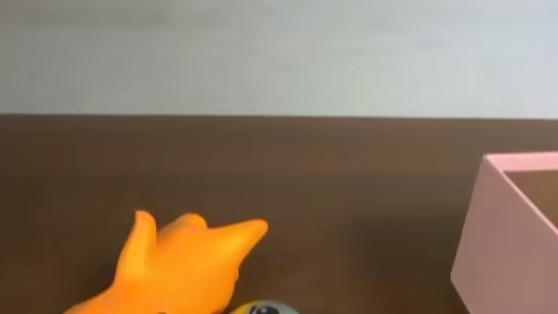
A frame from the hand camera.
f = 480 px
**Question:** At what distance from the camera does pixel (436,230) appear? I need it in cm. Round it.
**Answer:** 41

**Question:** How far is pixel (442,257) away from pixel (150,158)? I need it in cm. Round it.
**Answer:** 31

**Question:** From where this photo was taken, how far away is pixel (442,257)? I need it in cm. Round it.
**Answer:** 38

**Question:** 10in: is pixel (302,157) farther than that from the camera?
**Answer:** Yes

